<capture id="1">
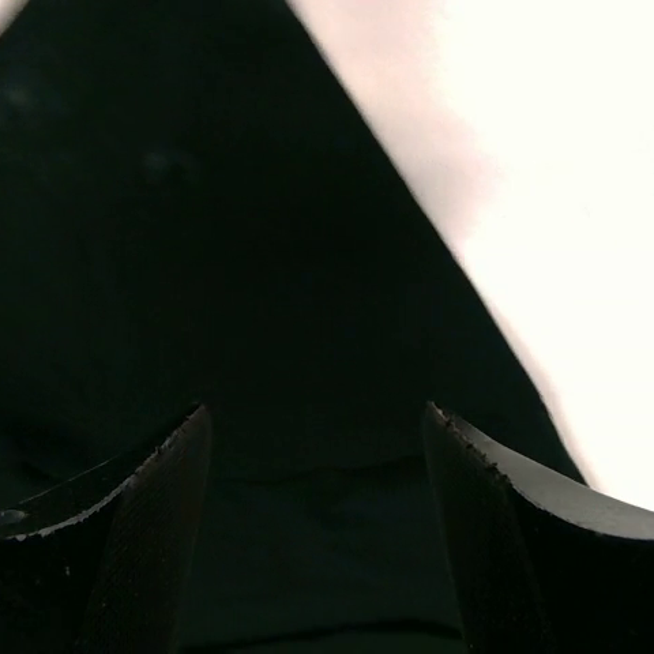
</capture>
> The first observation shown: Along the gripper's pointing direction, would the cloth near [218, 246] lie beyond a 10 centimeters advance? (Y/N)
N
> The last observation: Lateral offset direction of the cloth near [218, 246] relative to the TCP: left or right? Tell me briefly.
Left.
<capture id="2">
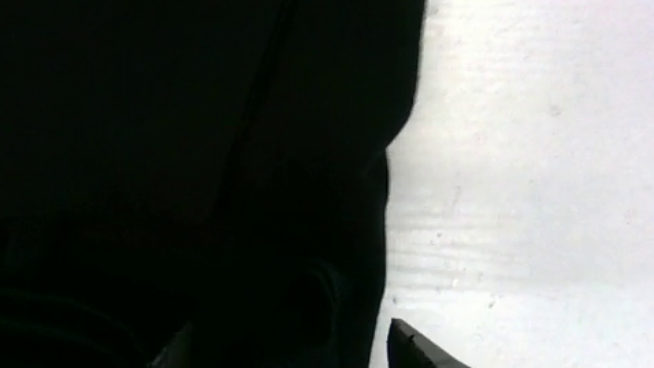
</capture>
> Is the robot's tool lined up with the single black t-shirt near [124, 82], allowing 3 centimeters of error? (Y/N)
N
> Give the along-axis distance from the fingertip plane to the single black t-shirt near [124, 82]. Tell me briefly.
Approx. 4.8 centimeters.
